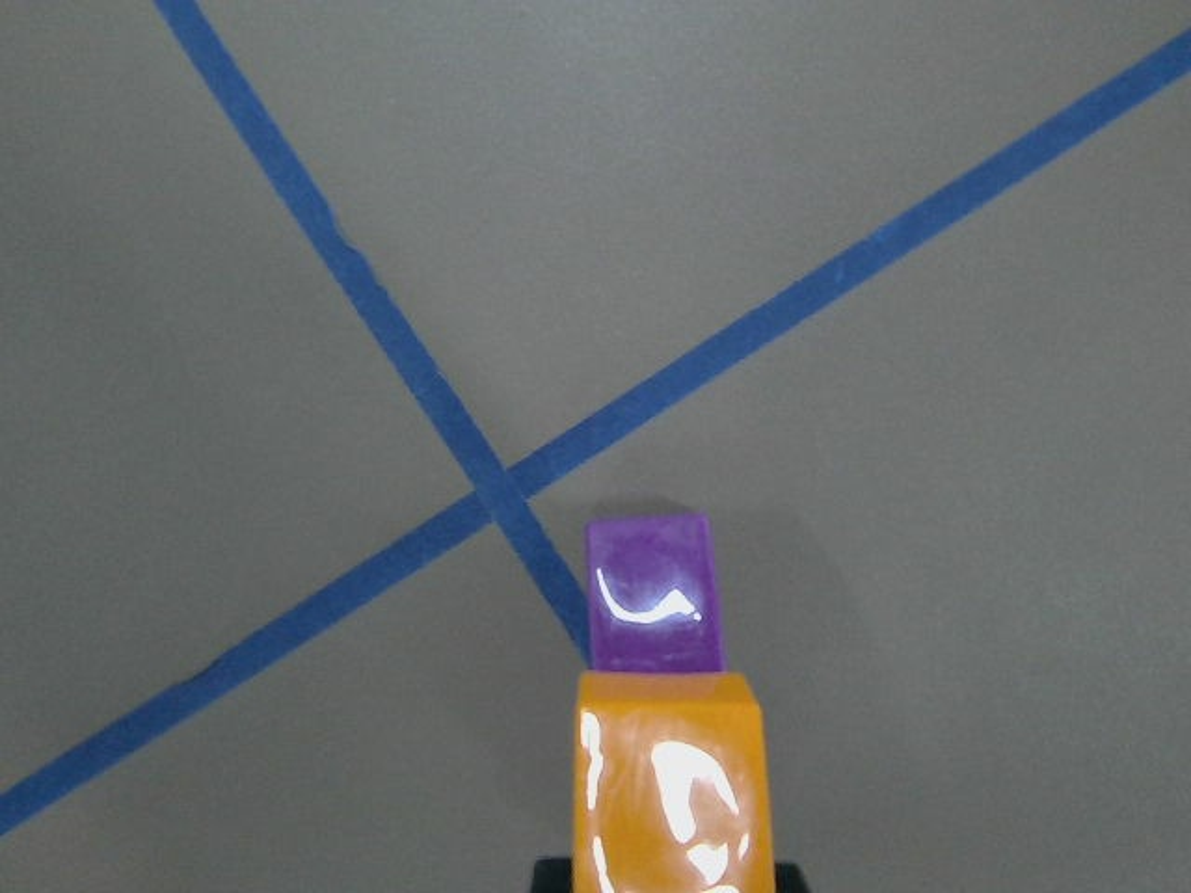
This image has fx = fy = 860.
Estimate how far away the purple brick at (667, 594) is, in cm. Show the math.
Real size: about 3.1 cm
Edges: (588, 599), (716, 592)
Size in pixels = sqrt((716 - 588)^2 + (599 - 592)^2) = 128 px
Depth = focal length * real size / size in pixels = 860 * 3.1 / 128 = 20.8 cm
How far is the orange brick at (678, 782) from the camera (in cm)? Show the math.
Real size: about 3.1 cm
Edges: (575, 782), (765, 782)
Size in pixels = 765 - 575 = 190 px
Depth = focal length * real size / size in pixels = 860 * 3.1 / 190 = 14.0 cm
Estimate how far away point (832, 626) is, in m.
0.23
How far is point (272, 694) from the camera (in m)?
0.24
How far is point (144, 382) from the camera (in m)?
0.24
